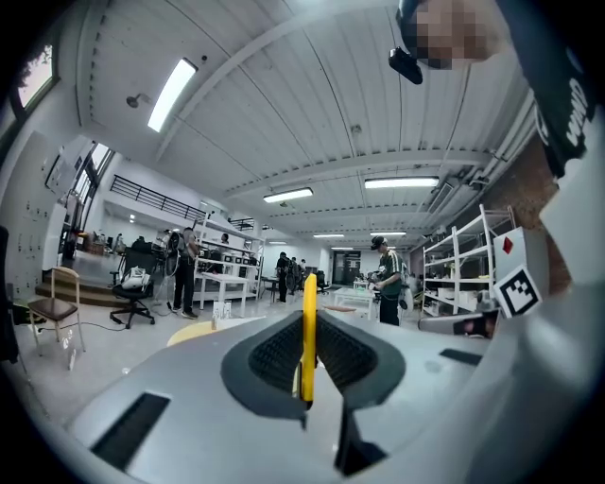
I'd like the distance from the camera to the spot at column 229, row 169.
269 centimeters
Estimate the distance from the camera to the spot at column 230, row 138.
188 centimeters
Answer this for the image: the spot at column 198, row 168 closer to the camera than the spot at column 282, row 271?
Yes
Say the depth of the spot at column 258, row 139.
193 centimeters
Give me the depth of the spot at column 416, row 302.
368 centimeters
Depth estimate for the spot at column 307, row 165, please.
251 centimeters
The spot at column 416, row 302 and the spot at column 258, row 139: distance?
586 centimeters
